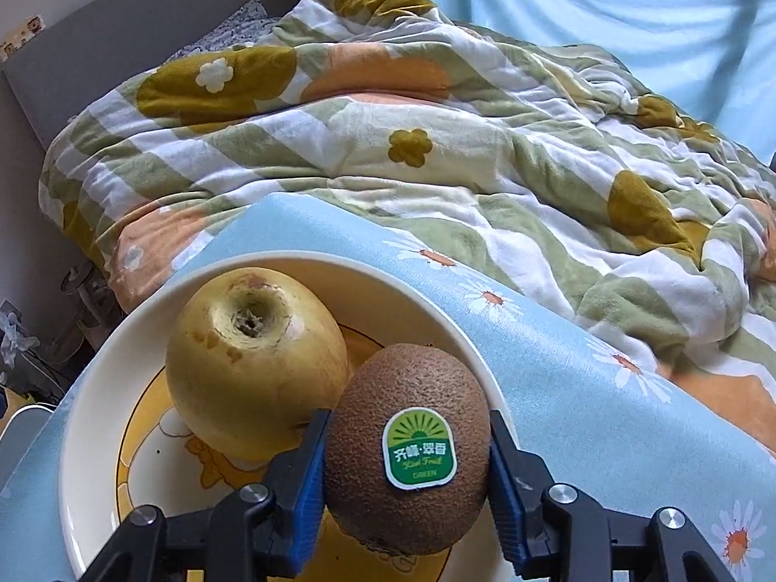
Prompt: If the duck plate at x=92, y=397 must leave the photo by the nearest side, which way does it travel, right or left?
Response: left

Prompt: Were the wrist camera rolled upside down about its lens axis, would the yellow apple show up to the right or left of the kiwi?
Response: right

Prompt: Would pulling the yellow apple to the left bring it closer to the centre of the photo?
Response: no

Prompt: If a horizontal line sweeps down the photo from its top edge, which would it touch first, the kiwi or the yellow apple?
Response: the yellow apple

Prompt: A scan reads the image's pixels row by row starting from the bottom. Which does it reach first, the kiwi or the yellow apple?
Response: the kiwi

